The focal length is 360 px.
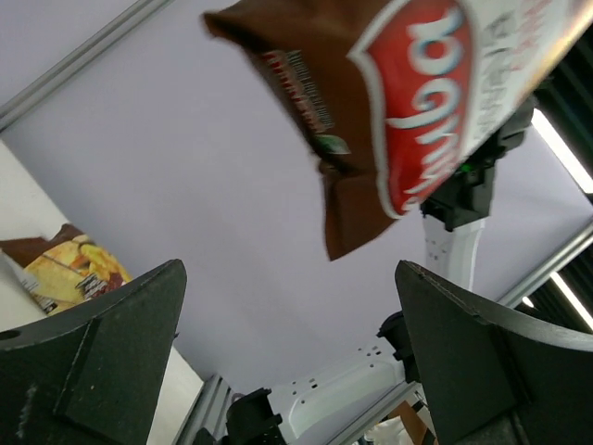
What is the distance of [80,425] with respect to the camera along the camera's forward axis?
7.8 centimetres

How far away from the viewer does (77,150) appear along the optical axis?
804 millimetres

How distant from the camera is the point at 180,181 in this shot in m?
0.81

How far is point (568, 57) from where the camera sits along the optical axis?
2031 mm

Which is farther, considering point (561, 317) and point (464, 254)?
point (561, 317)

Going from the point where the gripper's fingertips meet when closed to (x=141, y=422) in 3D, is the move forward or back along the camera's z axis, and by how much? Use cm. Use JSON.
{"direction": "back", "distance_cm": 4.0}

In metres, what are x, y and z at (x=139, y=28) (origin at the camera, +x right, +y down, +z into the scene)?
(-0.356, -0.445, 0.804)

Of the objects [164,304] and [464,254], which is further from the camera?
[464,254]

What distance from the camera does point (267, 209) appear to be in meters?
0.82

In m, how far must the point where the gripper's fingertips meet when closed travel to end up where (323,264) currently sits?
0.69

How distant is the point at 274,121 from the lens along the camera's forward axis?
821 millimetres

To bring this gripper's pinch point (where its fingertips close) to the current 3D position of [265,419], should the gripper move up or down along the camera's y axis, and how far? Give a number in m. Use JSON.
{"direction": "down", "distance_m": 0.242}

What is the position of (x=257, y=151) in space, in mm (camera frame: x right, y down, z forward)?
(-92, -169, 820)

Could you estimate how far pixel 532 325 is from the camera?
0.08 metres

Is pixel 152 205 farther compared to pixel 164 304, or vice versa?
pixel 152 205

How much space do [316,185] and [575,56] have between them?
208.8 cm

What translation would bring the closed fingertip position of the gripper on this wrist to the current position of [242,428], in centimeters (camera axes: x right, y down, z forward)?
(-7.3, 25.5, 33.5)

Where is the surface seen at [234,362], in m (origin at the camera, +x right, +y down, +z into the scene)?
(-0.145, 0.314, 0.826)

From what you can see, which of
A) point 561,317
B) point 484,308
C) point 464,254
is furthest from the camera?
point 561,317

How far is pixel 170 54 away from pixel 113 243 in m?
0.45

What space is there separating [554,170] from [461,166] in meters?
0.60

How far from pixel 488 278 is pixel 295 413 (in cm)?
59.2

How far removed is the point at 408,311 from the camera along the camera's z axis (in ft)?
0.47

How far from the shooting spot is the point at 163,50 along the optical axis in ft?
2.65

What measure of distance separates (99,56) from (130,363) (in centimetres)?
90.7

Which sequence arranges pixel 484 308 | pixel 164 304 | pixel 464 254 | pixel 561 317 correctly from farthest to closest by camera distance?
pixel 561 317
pixel 464 254
pixel 164 304
pixel 484 308

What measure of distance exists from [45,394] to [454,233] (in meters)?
0.46
